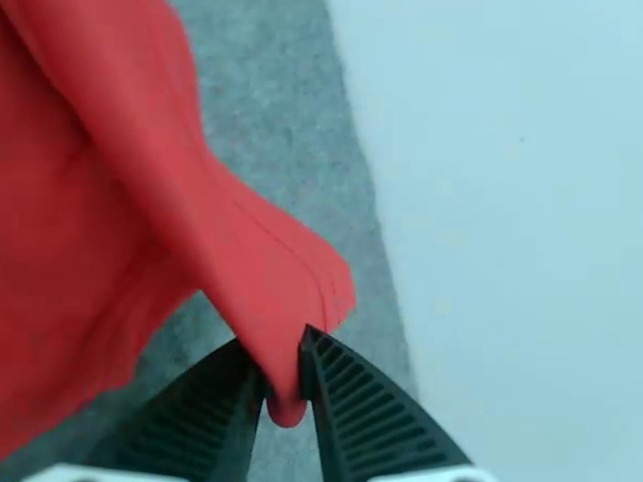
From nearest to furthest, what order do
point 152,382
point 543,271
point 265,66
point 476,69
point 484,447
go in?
1. point 152,382
2. point 265,66
3. point 476,69
4. point 543,271
5. point 484,447

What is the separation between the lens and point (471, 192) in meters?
0.421

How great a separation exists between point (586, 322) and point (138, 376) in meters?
0.385

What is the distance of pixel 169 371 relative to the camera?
0.240 meters

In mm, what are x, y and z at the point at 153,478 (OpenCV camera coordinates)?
(-25, 36, 72)

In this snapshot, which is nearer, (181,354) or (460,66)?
(181,354)

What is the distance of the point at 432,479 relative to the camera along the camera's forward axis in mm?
74

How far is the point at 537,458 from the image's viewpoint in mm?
530

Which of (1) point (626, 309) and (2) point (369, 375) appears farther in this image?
(1) point (626, 309)

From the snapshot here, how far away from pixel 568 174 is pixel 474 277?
13.0cm

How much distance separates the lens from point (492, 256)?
17.37 inches

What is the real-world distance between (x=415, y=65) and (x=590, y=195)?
0.570 feet

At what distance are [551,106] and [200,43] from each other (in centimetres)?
25.8

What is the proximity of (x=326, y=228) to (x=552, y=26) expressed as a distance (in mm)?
214

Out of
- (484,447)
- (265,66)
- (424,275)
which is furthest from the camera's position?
(484,447)

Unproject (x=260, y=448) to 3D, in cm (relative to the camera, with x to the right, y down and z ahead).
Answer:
(-3.9, 13.5, 30.9)

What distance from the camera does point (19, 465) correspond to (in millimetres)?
179

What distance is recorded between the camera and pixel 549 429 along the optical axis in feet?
1.656

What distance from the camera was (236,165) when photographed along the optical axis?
280 millimetres

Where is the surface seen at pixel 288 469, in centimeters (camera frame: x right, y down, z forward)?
(-2.4, 16.2, 33.8)

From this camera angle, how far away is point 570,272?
0.413 meters

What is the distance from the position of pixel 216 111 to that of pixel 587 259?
32.5 cm

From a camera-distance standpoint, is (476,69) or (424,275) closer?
(476,69)
